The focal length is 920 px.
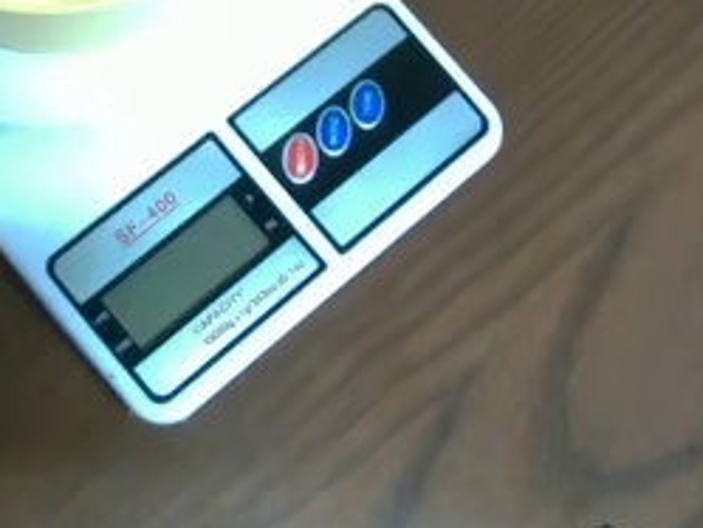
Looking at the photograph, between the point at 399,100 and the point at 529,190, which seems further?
the point at 529,190

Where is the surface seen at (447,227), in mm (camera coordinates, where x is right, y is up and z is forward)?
(29, 12, 316)

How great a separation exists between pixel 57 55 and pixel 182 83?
4.1 centimetres

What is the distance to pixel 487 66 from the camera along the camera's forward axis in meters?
0.336

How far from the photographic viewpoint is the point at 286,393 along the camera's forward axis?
288 millimetres

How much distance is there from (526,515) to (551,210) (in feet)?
0.326

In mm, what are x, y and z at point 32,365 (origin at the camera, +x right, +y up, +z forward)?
(-99, -32, 273)

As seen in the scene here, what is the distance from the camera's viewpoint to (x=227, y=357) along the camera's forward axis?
273mm

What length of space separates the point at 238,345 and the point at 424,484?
0.071 meters

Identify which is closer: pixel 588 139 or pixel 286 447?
pixel 286 447

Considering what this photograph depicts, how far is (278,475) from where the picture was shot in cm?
28.1

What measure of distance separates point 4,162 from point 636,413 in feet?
0.694

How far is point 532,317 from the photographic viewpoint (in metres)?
0.313

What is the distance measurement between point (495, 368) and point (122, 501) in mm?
124

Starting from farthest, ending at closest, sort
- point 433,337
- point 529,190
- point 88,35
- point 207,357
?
point 529,190 → point 433,337 → point 207,357 → point 88,35

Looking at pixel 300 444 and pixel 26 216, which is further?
pixel 300 444

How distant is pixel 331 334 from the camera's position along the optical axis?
0.297 meters

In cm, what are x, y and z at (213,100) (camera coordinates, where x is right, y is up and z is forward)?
(-4.4, 5.2, 28.7)

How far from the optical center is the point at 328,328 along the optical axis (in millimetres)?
297

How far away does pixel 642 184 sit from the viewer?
13.19 inches

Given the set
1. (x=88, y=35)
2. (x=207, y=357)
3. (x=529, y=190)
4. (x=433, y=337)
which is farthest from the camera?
(x=529, y=190)

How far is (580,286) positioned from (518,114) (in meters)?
0.062

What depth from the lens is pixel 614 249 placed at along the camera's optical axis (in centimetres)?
32.6
